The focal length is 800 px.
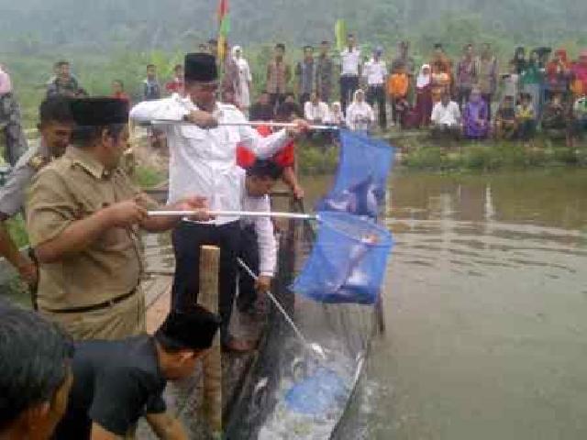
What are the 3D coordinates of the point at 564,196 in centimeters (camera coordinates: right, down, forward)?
(443, -38, 1307)

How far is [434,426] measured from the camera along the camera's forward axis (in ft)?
17.9

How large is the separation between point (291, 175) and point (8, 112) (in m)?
5.64

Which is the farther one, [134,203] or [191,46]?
[191,46]

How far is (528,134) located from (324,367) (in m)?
12.4

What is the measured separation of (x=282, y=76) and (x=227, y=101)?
143 centimetres

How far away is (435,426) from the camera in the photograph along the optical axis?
17.9ft

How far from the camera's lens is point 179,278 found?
453 cm

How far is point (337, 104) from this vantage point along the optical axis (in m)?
16.0

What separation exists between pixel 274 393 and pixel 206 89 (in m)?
1.81

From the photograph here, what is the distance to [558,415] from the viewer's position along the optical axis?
18.2 feet

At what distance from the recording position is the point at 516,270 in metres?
8.87

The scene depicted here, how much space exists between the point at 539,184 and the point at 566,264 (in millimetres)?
5370

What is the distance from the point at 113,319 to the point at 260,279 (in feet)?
5.68

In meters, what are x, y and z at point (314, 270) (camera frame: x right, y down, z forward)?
(0.11, 0.26, 4.09)

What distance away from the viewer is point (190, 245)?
443 centimetres

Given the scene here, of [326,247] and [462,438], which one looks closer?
[326,247]

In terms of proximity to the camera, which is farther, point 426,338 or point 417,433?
point 426,338

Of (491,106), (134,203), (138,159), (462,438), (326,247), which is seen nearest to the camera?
(134,203)

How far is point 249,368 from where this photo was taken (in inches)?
189

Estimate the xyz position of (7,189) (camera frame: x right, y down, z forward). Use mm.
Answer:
(-1548, -166, 4332)

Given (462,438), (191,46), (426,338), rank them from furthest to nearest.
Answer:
(191,46), (426,338), (462,438)

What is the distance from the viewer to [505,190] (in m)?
13.8
